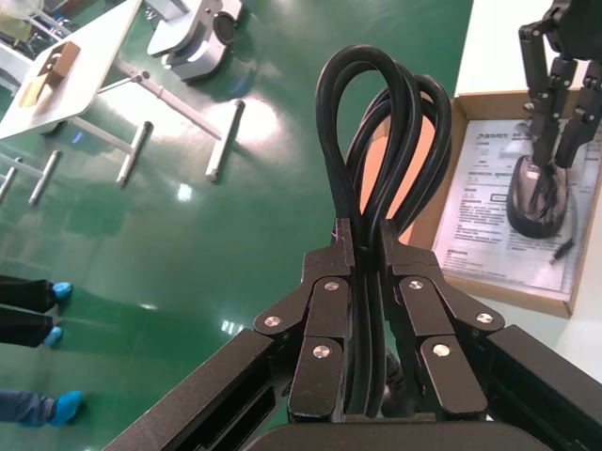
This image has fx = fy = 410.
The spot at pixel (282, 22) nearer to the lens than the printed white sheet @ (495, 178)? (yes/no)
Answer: no
